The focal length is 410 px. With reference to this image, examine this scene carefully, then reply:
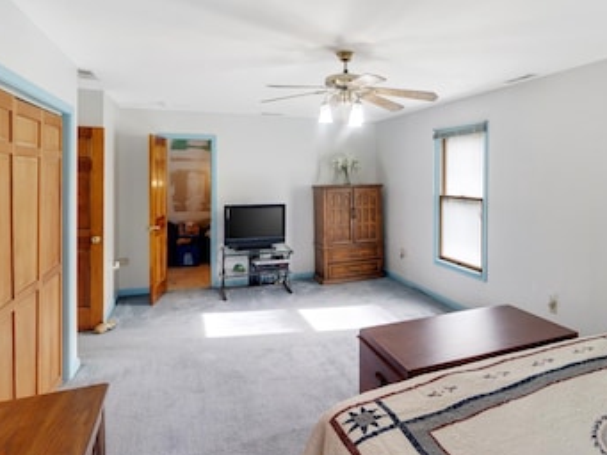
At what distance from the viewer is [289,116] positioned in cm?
582

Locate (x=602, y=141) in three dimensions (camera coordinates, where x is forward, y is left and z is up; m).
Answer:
(2.70, -2.27, 0.65)

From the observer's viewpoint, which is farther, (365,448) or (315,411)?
(315,411)

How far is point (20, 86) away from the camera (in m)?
2.35

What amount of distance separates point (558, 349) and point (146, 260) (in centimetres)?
491

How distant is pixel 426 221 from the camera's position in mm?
5113

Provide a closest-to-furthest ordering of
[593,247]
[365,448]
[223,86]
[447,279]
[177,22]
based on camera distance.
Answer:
[365,448]
[177,22]
[593,247]
[223,86]
[447,279]

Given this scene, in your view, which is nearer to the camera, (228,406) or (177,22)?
(177,22)

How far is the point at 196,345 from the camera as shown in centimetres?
413

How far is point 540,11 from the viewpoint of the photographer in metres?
1.83

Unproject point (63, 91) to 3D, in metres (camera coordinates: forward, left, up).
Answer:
(3.06, 1.60, 0.97)

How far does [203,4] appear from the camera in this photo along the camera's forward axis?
204 centimetres

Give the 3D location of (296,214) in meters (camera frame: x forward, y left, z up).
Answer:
(6.19, 0.04, 0.24)

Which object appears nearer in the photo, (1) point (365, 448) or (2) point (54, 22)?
(1) point (365, 448)

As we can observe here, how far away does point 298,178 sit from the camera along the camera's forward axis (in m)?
6.13

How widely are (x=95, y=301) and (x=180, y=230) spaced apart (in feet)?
10.9

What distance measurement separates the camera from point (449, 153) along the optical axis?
472cm

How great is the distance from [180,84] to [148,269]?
8.38 feet

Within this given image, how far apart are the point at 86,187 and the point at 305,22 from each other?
10.1 ft

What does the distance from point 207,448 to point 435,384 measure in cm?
151

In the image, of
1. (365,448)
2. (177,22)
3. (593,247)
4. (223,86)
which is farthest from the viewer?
(223,86)

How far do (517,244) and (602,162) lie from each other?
1.17 m

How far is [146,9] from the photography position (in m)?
2.16
